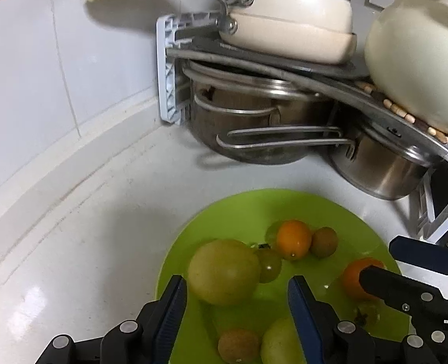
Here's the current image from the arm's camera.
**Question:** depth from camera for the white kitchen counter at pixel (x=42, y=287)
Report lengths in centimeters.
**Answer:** 17 cm.

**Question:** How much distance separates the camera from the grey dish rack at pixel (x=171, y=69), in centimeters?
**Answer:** 29 cm.

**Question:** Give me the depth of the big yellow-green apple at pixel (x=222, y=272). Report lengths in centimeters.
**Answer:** 15 cm.

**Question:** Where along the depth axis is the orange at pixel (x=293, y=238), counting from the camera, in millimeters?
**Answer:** 189 mm.

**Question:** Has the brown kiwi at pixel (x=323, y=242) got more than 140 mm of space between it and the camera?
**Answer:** Yes.

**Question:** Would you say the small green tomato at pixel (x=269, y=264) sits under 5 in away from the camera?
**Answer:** No.

